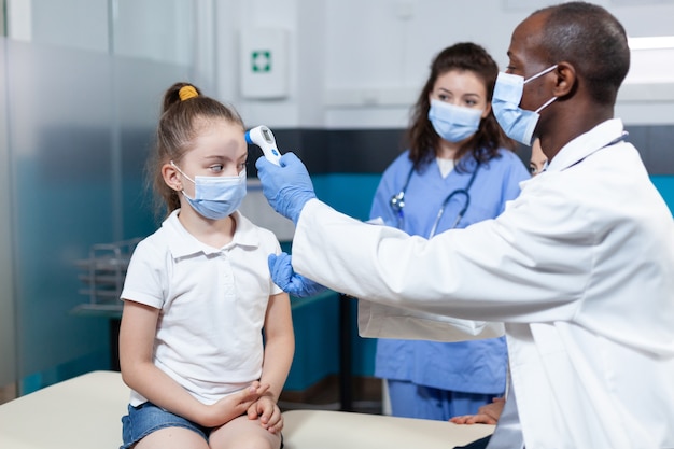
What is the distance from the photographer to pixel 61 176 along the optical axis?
2.58m

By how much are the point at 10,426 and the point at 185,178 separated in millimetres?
599

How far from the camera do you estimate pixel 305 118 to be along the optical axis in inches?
133

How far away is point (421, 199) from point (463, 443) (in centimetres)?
88

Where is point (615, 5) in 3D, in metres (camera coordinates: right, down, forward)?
(0.97, -0.76, 2.97)

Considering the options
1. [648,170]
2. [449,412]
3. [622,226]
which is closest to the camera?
[622,226]

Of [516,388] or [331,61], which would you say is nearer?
[516,388]

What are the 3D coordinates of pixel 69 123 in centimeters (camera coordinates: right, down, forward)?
(-82, -31, 261)

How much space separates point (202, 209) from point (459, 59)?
3.58 ft

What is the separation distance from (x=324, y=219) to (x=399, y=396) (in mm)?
1160

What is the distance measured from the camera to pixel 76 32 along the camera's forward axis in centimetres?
263

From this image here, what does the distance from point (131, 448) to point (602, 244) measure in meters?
0.87

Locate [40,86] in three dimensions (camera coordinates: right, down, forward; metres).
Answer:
(-0.86, -0.40, 2.47)

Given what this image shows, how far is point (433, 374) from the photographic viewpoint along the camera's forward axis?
2293mm

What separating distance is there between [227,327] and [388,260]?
15.2 inches

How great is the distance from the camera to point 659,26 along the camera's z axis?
2389mm

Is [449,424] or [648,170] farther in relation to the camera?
[648,170]

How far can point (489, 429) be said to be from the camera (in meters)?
1.71

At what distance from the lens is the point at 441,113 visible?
2342mm

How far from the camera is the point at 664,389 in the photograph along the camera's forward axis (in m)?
1.27

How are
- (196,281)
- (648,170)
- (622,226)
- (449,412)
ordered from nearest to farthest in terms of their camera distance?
(622,226) → (196,281) → (449,412) → (648,170)

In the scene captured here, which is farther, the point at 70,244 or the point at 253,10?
the point at 253,10

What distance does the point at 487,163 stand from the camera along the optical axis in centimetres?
235
